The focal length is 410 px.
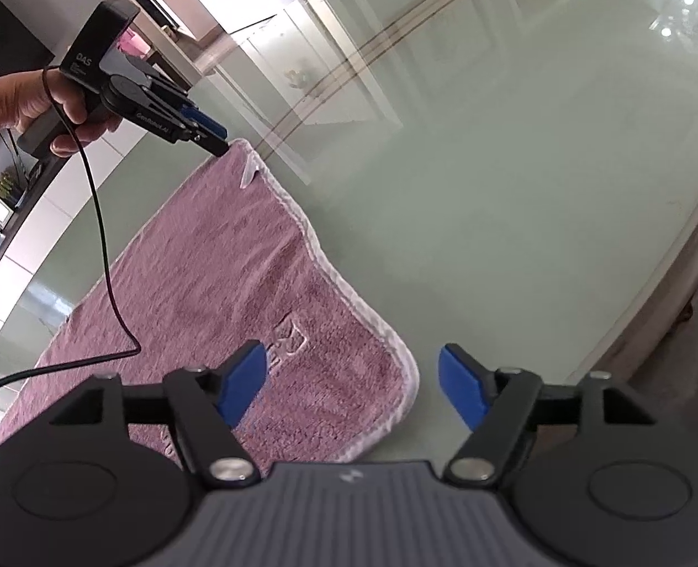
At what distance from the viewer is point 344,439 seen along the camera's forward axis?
0.196 m

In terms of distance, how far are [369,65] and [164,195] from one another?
25.8 centimetres

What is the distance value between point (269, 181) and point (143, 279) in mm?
152

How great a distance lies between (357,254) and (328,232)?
3.2 centimetres

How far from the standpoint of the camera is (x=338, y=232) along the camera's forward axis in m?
0.265

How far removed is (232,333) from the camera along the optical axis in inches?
10.47

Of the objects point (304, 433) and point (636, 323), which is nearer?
point (636, 323)

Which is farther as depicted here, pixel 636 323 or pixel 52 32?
pixel 52 32

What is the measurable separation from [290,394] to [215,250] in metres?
0.148

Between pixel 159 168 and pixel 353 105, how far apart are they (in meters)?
0.280

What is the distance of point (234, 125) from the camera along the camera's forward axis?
1.366ft

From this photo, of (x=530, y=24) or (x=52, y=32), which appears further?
(x=52, y=32)

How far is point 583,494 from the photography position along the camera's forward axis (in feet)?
0.164

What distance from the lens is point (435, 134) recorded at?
0.873 feet

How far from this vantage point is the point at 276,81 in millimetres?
425

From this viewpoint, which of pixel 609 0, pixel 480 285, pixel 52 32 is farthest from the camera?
pixel 52 32

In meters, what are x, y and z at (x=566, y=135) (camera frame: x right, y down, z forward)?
(0.132, -0.088, 0.213)

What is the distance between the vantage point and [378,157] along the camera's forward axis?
28.2 centimetres

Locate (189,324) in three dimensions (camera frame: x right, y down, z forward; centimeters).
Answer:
(-11.9, 3.1, 29.1)

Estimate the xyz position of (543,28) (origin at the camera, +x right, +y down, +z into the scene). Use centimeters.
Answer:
(16.1, -20.8, 26.5)

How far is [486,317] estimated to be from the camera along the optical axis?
0.631 feet

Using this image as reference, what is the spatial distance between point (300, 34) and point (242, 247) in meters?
0.350

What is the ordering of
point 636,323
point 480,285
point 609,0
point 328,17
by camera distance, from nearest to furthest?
point 636,323 → point 480,285 → point 609,0 → point 328,17
